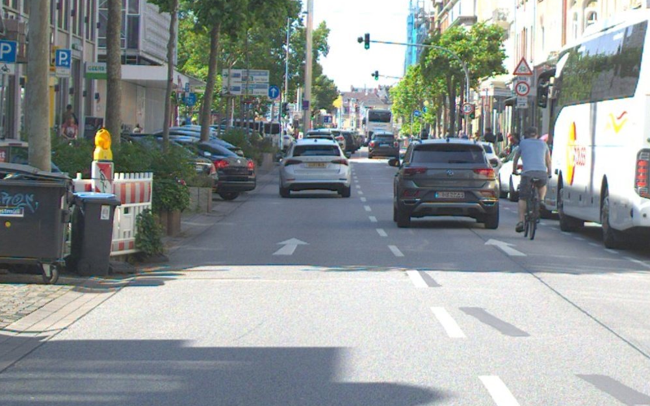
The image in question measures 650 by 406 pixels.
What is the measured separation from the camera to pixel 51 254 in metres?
23.7

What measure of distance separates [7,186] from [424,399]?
11.2 m

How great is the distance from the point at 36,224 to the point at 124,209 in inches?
73.7

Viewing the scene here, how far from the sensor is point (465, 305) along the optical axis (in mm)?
20257

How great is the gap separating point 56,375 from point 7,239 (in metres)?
9.18

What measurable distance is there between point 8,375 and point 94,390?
3.88 feet

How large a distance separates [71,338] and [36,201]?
6577 mm

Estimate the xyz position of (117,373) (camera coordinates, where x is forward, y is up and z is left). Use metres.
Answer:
(14.57, -1.11, 1.36)

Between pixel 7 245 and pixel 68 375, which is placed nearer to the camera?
pixel 68 375

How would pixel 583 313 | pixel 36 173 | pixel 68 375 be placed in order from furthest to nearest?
1. pixel 36 173
2. pixel 583 313
3. pixel 68 375

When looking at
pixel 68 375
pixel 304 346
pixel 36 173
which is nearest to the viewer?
pixel 68 375

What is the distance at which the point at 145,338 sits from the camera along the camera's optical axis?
17.1 m

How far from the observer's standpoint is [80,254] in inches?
931

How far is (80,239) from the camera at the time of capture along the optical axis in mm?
25535

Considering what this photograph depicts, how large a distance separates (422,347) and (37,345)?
114 inches

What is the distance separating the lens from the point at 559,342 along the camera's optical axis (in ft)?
54.7

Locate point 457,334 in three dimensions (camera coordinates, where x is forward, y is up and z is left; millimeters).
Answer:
(17689, -1034, -1052)

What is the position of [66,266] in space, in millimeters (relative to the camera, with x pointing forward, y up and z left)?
(23546, -669, 2724)

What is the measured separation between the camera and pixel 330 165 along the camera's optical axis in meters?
55.4

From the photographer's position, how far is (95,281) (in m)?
23.5

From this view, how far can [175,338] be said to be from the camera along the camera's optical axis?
56.1 feet

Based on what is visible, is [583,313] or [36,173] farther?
[36,173]

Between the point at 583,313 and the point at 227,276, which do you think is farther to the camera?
the point at 227,276
